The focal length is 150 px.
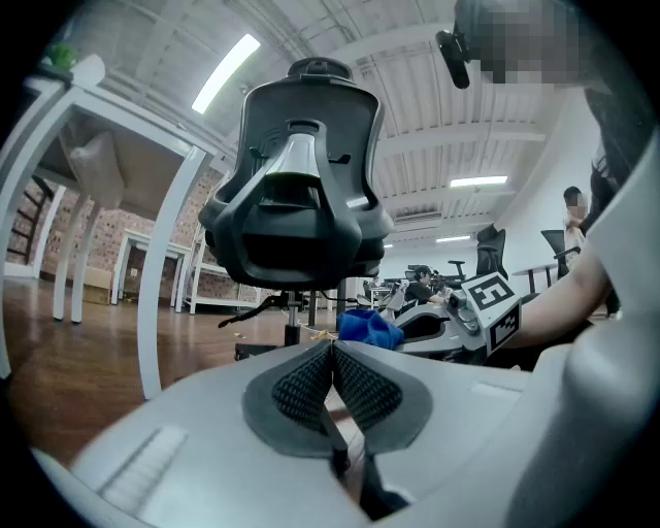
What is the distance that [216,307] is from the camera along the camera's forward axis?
202.5 cm

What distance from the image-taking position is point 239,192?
25.4cm

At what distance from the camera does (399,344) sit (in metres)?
0.182

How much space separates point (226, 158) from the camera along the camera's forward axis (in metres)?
2.350

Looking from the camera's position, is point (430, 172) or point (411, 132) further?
point (430, 172)

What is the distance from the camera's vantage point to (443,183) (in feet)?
9.544

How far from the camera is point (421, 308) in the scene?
0.759 feet

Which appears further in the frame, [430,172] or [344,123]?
[430,172]

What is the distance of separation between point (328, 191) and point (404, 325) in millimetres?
256

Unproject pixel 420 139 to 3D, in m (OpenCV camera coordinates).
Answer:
(1.580, -2.127, 2.034)

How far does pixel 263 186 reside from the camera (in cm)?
26.7

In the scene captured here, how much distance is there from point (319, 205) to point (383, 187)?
3810 mm

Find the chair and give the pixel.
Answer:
(300, 197)

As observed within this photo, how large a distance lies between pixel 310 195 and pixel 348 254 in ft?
0.495

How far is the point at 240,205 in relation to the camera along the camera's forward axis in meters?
0.228

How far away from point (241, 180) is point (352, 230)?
35.8 cm

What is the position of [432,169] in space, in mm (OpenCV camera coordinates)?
(2217, -1990, 2659)

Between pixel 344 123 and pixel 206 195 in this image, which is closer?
pixel 344 123

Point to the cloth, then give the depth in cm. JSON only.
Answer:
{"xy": [368, 329], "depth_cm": 17.1}
